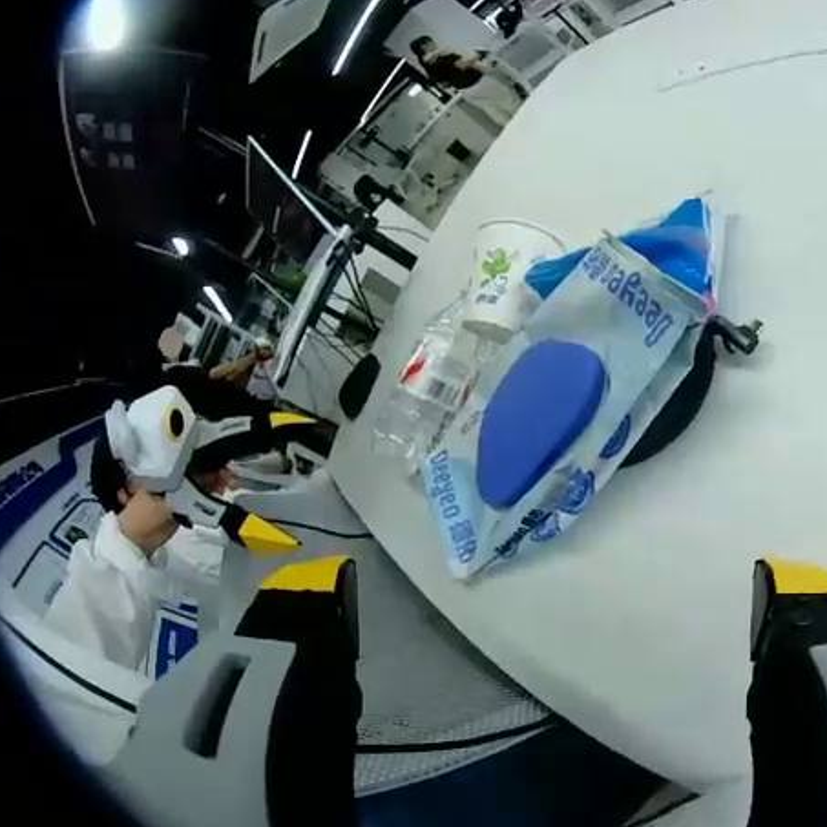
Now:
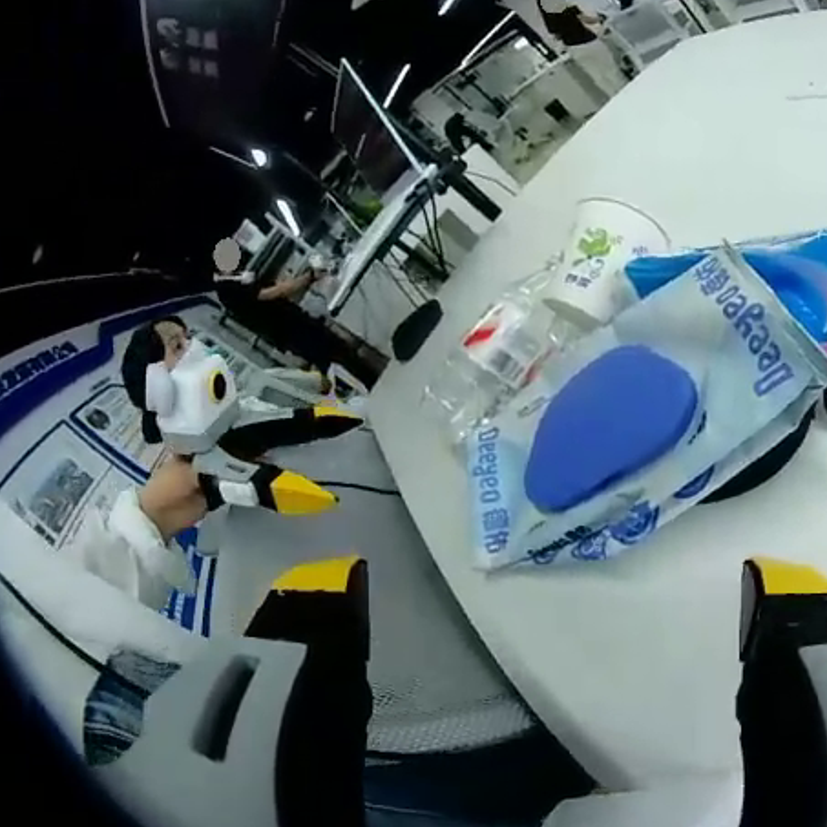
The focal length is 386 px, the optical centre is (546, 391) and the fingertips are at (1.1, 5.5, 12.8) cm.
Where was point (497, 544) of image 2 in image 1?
[468, 553]
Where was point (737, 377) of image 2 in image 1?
[630, 338]
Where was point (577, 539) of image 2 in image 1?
[533, 525]
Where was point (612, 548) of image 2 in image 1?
[564, 522]
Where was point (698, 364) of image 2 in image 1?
[598, 339]
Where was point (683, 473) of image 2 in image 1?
[602, 433]
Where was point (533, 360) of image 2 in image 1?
[466, 382]
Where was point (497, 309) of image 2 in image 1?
[424, 343]
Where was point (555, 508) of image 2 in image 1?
[508, 502]
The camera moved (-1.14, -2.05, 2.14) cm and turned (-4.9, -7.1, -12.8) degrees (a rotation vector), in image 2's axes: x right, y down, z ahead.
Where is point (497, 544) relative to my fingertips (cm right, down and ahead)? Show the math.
Same point in image 1: (468, 553)
Lens distortion: small
With the camera's turn undone = (468, 553) rotated by (4.9, 7.1, 12.8) degrees = (490, 498)
Shift in y = 498 - 544 = -46 px
Pixels from centre = 498 - 391 = 107 px
Depth = (focal length * move down - pixels from centre * move ahead) / shift = (386 * (-2.05) - 107 * 2.14) / (-46) = (-791.3 - 228.98) / (-46) = -1020.28 / (-46) = 22.2 cm
Right of the camera ≈ -3.0 cm
Down from the camera ≈ 9.4 cm
Offset = (right, down, depth) - fingertips = (-3.0, 9.4, 22.2) - (1.1, 5.5, 12.8) = (-4.1, 3.9, 9.4) cm
Between the fingers? no
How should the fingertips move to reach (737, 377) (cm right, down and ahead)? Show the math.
Same point in image 1: (630, 338)
Lens distortion: large, but it has little effect on this depth
With the camera's turn undone = (630, 338) rotated by (4.9, 7.1, 12.8) degrees = (697, 328)
Shift in y = 328 - 377 = -49 px
Pixels from centre = 328 - 391 = -63 px
Depth = (focal length * move down - pixels from centre * move ahead) / shift = (386 * (-2.05) - (-63) * 2.14) / (-49) = (-791.3 - (-134.82)) / (-49) = -656.48 / (-49) = 13.4 cm
Right of the camera ≈ 7.3 cm
Down from the camera ≈ -0.5 cm
Offset = (right, down, depth) - fingertips = (7.3, -0.5, 13.4) - (1.1, 5.5, 12.8) = (6.2, -6.0, 0.6) cm
Between the fingers? no
